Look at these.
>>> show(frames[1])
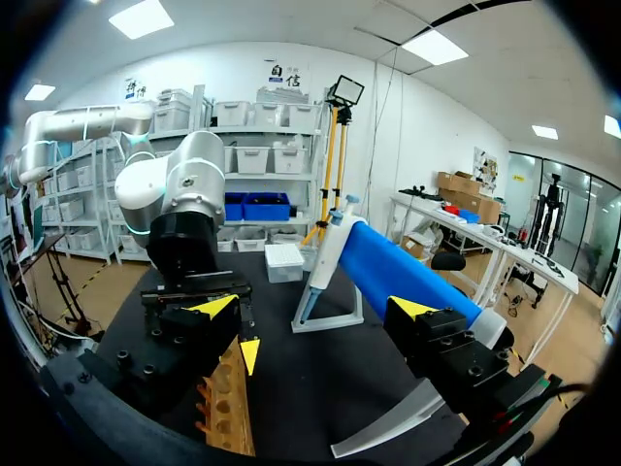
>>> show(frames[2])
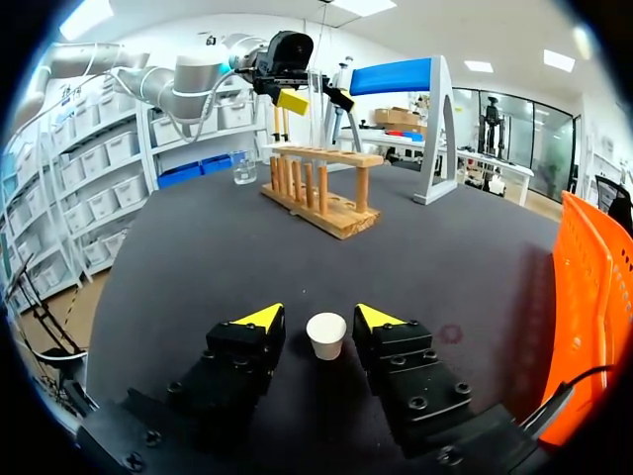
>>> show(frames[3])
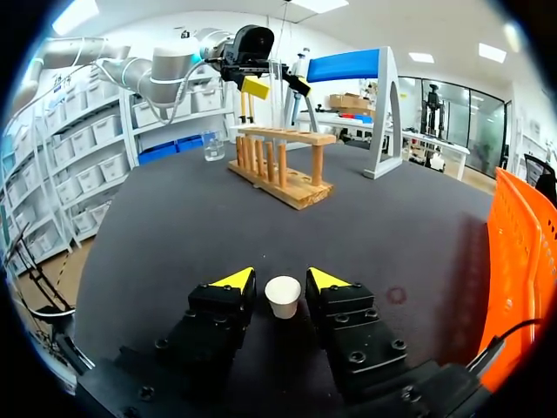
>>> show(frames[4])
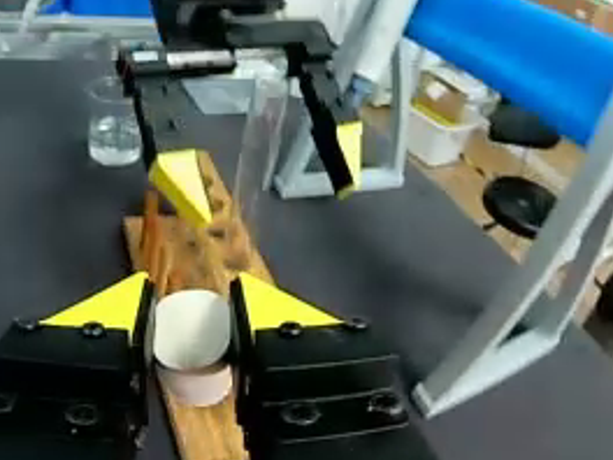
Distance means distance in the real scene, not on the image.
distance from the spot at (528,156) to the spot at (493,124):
1.12 m
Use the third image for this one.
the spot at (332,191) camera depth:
0.26 m
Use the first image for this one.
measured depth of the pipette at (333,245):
0.28 m
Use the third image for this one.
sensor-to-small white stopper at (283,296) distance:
0.10 m
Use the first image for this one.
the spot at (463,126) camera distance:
2.68 m
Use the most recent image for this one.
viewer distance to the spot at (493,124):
1.50 m
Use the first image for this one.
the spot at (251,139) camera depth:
1.95 m
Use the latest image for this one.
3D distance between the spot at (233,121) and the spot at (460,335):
0.41 m
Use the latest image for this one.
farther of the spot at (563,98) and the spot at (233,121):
The spot at (233,121)
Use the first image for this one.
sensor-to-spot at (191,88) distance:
1.65 m
